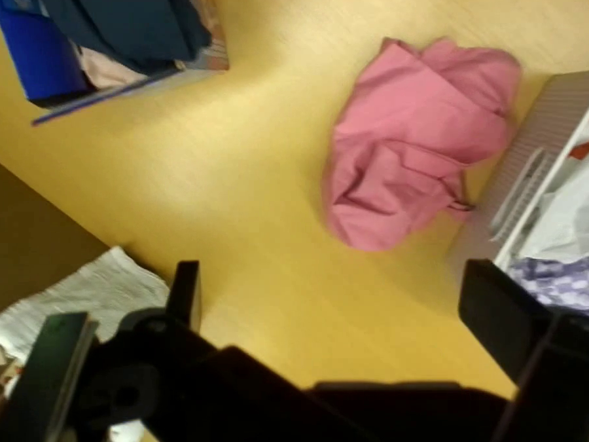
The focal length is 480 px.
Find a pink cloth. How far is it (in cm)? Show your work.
Position in the image: (421, 124)
Opposite edges: (399, 241), (442, 39)
Apparent size = sqrt((442 - 399)^2 + (241 - 39)^2) = 207 px
True size: about 24.5 cm
Depth = focal length * true size / apparent size = 480 * 24.5 / 207 = 56.8 cm
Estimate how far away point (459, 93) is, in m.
0.547
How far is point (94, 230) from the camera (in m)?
0.742
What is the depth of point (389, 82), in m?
0.557
